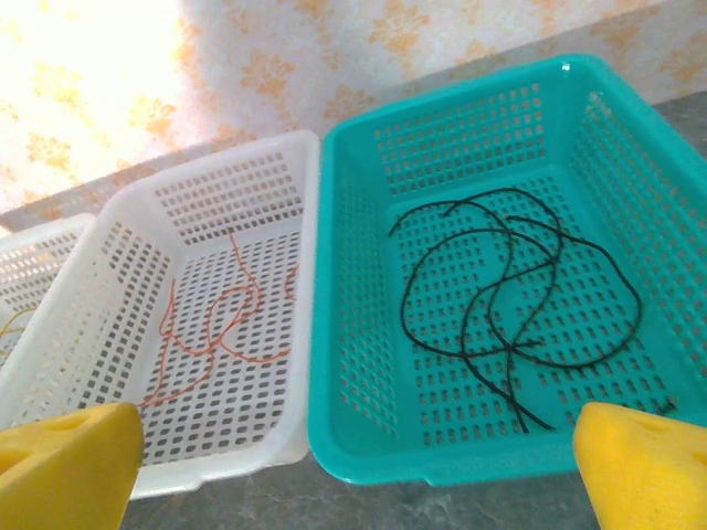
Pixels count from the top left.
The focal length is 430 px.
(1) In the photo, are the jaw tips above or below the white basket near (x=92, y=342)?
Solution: Below
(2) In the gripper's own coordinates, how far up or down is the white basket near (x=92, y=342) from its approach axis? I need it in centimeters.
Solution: Down 17.5 cm
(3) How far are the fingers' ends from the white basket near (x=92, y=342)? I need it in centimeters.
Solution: 40.5 cm
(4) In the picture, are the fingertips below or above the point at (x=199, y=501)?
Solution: Above
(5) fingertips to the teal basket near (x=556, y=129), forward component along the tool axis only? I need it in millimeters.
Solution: 375 mm
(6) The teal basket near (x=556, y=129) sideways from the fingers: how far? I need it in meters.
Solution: Right 0.198 m
